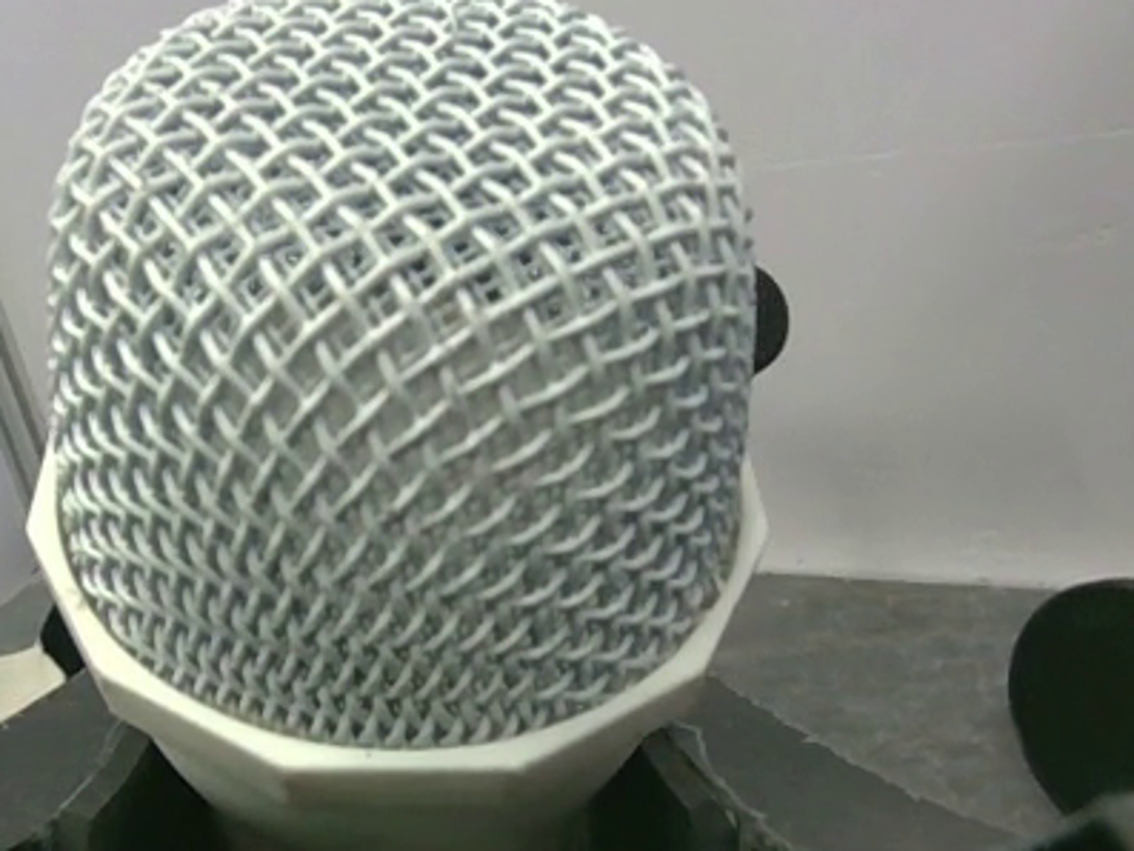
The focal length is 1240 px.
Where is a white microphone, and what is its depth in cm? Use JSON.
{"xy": [398, 526], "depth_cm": 7.1}
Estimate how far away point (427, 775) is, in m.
0.077
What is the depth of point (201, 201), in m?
0.071
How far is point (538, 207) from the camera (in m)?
0.070
